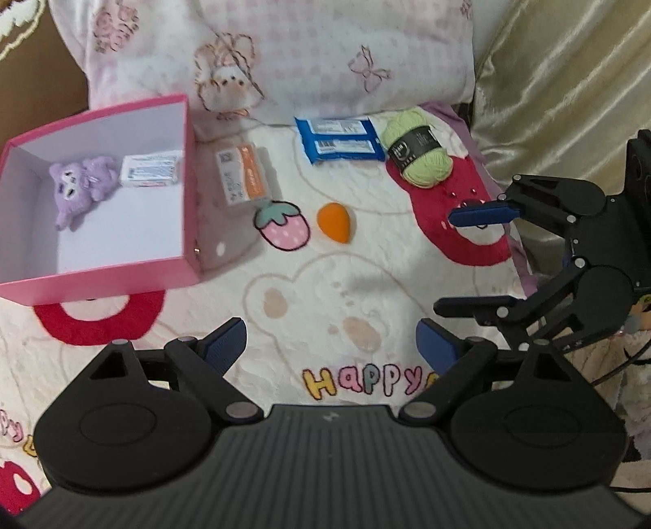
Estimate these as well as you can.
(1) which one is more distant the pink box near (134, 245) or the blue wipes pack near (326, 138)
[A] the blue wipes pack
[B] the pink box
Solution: [A]
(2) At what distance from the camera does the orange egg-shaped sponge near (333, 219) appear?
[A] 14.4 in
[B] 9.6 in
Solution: [A]
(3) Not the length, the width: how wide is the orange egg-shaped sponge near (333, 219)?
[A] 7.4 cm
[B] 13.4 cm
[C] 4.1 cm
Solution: [C]
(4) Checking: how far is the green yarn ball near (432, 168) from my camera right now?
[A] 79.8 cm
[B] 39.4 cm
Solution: [B]
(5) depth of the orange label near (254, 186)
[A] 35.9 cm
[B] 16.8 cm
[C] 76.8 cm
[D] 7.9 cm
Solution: [A]
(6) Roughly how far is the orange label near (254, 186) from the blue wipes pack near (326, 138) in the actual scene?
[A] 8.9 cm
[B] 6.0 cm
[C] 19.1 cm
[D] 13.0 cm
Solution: [D]
